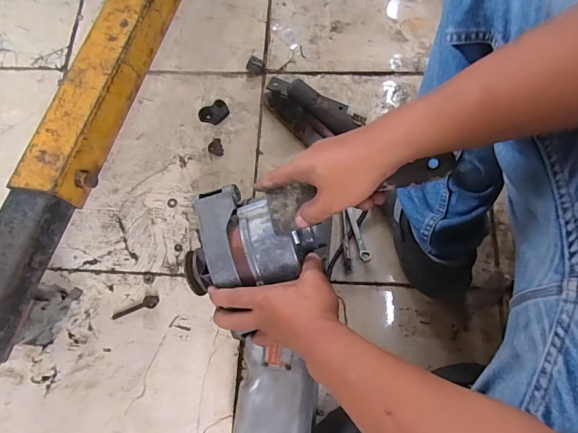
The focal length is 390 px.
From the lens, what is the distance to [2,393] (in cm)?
60.1

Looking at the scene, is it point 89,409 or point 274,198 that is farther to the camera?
point 89,409

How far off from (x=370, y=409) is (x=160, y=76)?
0.717m

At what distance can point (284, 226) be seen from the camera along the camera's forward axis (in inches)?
16.84

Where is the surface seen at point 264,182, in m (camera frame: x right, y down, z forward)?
(-0.025, -0.036, 0.410)

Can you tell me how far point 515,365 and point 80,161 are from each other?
1.873ft

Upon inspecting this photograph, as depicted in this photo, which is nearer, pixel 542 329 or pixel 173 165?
pixel 542 329

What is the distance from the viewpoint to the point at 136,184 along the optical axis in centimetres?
70.2

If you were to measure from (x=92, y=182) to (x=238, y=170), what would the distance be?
0.243m

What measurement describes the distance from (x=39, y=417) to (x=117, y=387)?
4.73 inches

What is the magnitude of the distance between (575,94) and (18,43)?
95.8 cm

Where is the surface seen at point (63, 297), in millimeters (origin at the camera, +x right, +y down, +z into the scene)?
(-355, 127, 609)

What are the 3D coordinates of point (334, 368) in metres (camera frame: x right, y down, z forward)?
(0.036, 0.122, 0.309)

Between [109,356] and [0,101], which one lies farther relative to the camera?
[0,101]

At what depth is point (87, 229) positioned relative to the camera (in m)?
0.678

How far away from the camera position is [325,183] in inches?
13.84

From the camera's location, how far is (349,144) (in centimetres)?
33.4

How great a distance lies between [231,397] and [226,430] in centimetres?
4.5

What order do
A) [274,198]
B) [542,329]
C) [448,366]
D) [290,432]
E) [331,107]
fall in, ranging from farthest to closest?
[331,107] → [448,366] → [290,432] → [274,198] → [542,329]

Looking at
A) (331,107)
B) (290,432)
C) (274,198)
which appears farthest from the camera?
(331,107)

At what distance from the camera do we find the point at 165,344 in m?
0.616

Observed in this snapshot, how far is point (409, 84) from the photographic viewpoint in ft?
2.429

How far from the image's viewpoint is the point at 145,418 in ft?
1.923
